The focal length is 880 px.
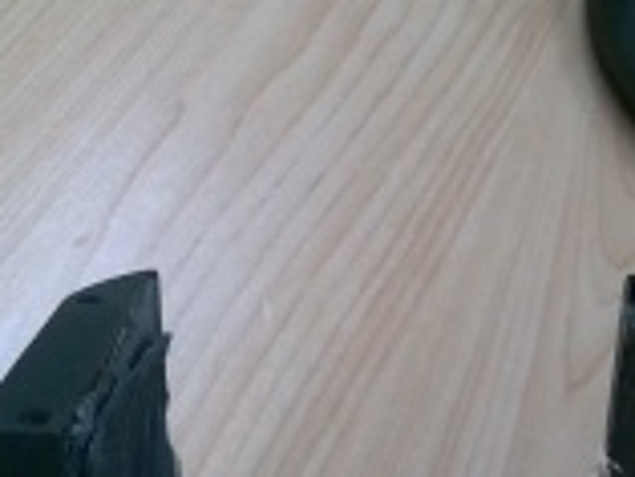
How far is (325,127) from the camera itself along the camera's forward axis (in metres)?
0.256

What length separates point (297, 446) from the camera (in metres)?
0.199

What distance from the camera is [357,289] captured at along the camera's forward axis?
0.228 metres

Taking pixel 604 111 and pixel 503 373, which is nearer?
pixel 503 373

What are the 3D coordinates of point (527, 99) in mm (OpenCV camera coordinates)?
(67, -44, 286)

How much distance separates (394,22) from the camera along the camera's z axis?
0.944 feet

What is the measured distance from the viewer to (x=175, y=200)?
0.227 meters

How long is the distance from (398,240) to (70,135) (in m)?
0.090

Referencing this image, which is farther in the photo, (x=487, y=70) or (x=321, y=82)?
(x=487, y=70)

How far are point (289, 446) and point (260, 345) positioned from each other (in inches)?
1.03

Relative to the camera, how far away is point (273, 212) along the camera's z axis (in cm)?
23.4

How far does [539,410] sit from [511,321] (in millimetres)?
26

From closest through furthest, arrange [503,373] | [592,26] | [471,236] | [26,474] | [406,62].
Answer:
[26,474], [503,373], [471,236], [406,62], [592,26]

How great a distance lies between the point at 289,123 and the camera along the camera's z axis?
252mm

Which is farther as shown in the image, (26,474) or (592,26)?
(592,26)

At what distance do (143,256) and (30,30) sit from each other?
0.076 metres

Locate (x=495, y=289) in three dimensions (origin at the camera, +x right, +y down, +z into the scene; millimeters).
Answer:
(49, 14, 241)

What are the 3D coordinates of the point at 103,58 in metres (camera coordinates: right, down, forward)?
(-0.059, -0.049, 0.246)

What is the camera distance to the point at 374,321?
0.224 metres

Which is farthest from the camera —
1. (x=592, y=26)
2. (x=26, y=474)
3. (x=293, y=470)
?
(x=592, y=26)

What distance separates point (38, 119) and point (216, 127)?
47 mm

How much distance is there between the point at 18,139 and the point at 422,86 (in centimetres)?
12.1

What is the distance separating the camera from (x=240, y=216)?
0.230 meters
